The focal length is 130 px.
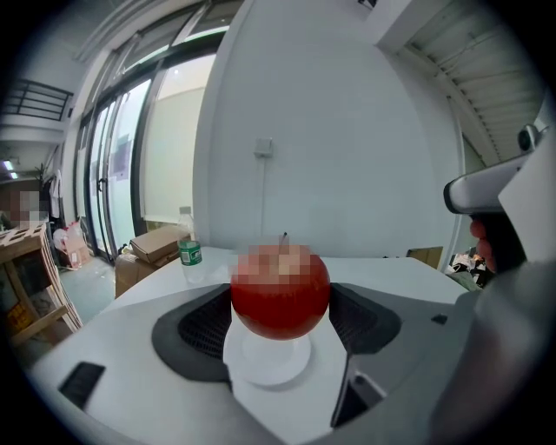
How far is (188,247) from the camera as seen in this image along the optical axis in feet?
1.045

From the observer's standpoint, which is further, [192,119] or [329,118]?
[192,119]

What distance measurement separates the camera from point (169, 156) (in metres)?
0.863

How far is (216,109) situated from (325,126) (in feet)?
1.894

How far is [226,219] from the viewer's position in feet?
2.141

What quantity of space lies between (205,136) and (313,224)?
28.34 inches

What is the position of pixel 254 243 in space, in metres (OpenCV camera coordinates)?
(-0.132, 0.118, 0.674)

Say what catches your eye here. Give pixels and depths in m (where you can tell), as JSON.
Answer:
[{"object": "apple", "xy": [279, 292], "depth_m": 0.063}, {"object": "plate", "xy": [274, 363]}]

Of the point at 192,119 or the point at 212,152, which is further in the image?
the point at 192,119

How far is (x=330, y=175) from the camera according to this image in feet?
2.010

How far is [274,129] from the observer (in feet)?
1.863

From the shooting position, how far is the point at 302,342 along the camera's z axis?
0.206 m

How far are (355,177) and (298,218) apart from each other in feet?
1.231

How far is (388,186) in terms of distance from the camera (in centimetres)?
62.3

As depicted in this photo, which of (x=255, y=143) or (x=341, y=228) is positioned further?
(x=341, y=228)

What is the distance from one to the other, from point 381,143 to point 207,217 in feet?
3.474

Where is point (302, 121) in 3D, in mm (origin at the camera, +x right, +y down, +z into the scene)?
(117, -501, 558)

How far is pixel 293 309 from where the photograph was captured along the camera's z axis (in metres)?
0.063
